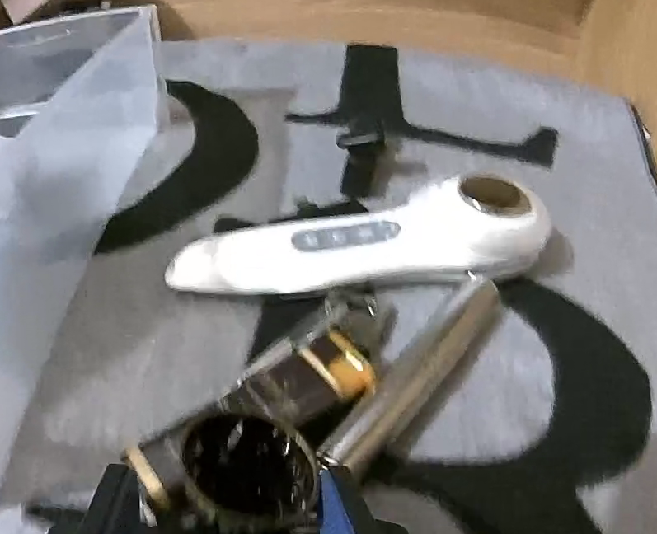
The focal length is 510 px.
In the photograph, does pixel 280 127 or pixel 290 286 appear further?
pixel 280 127

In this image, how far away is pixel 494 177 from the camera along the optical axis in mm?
201

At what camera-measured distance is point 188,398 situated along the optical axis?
0.153 metres

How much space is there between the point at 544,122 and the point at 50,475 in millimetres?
344

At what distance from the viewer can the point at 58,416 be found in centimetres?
14.3

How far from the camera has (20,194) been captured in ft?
0.447

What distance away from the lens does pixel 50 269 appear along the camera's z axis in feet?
0.532

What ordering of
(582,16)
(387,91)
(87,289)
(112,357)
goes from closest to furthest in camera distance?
(112,357), (87,289), (387,91), (582,16)

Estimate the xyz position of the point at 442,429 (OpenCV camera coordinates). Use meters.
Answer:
(0.037, 0.049, 0.150)

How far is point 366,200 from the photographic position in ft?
0.787

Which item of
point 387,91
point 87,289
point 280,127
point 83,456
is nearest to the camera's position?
point 83,456

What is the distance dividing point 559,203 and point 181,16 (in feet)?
1.207

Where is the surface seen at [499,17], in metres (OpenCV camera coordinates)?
(0.164, -0.230, 0.408)

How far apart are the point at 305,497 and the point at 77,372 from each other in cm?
9.8

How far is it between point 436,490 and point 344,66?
311 millimetres

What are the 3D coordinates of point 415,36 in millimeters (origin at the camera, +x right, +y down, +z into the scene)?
(88, -213, 432)

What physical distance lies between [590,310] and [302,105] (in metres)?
0.206

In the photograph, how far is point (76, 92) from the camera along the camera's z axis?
16.8 cm

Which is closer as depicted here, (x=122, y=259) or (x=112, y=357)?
(x=112, y=357)

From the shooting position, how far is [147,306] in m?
0.181

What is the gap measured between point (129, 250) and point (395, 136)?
16.4 centimetres

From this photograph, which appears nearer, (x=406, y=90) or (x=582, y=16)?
(x=406, y=90)

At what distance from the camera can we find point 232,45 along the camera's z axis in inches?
15.20
